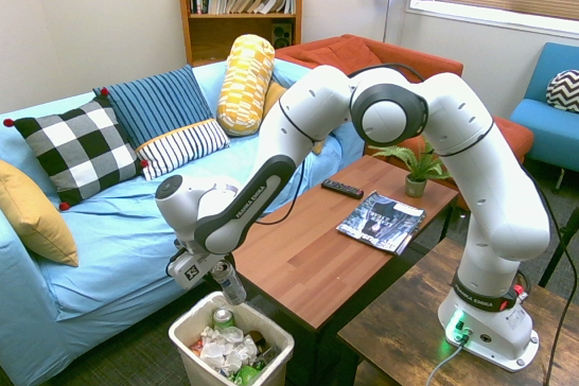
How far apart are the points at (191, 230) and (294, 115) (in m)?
0.349
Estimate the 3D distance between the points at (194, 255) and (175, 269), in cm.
5.3
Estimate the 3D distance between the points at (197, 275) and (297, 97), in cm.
49.4
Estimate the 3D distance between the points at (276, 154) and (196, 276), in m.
0.402
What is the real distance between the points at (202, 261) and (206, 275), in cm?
5.2
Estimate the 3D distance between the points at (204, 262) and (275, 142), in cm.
38.5
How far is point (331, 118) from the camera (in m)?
0.733
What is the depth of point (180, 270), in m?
0.943
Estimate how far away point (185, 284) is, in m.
0.967
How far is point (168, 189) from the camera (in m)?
0.849
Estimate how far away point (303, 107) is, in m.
0.724
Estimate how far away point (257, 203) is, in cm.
77.7
